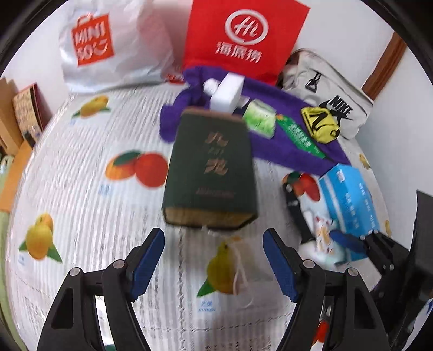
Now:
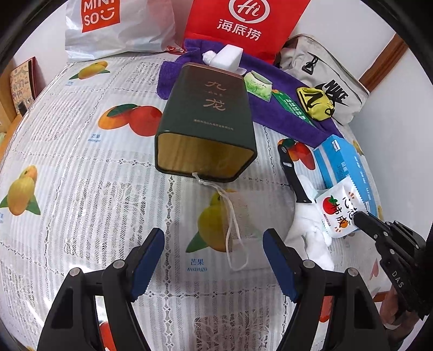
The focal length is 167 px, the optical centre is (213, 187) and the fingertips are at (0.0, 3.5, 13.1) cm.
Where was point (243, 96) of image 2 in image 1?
[245, 147]
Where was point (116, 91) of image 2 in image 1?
[120, 134]
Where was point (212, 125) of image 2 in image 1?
[214, 193]
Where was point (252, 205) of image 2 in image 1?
[256, 251]
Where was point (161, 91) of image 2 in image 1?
[164, 134]
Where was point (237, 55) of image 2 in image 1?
[238, 87]
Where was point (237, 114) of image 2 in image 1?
[239, 176]
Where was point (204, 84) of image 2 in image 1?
[205, 141]
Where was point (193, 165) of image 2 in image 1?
[200, 219]
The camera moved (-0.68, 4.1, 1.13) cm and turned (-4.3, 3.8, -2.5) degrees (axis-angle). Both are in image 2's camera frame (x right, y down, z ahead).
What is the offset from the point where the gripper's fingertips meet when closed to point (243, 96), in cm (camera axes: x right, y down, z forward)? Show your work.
In image 1: (245, 147)
Lens distortion: too large to triangulate
Depth ≈ 14.8 cm
Right of the camera ≈ 3.0 cm
Down from the camera ≈ -9.2 cm
From the fingertips = (right, down, depth) − fingertips = (3.0, -9.2, 14.8) − (0.0, 3.5, 13.1) = (3.0, -12.7, 1.7) cm
Between the fingers? no
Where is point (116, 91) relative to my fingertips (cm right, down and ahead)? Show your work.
In image 1: (120, 134)
Lens distortion: too large to triangulate
Depth ≈ 18.1 cm
Right of the camera ≈ -14.1 cm
Down from the camera ≈ -13.9 cm
From the fingertips = (right, down, depth) − fingertips = (-14.1, -13.9, 18.1) − (0.0, 3.5, 13.1) = (-14.1, -17.4, 5.0) cm
Between the fingers? no
